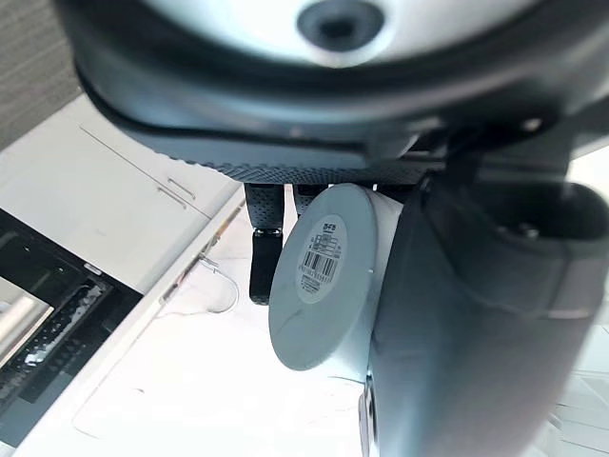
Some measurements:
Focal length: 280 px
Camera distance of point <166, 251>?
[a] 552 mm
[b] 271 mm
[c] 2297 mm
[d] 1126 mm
d

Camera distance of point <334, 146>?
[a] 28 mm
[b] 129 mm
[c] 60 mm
c

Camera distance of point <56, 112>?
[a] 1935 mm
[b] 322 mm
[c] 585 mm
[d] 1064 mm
d

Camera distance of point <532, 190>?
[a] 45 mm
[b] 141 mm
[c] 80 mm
a

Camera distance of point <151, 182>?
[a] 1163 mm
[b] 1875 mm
a

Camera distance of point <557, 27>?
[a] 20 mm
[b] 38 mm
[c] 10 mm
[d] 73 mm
b

